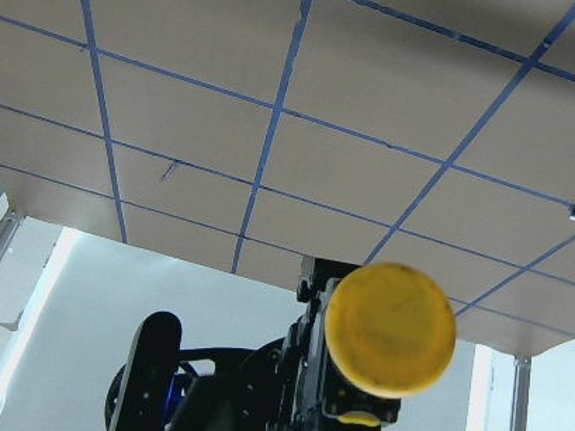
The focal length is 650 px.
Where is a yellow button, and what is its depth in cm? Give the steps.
Pixel: (391, 320)
Edges: (390, 263), (390, 398)
Apparent size = 398 - 263 = 135 px
True size: about 3.5 cm
Distance = focal length * true size / apparent size = 650 * 3.5 / 135 = 16.9 cm
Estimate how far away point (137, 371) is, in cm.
33.1
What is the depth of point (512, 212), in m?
0.964
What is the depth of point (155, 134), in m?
0.969
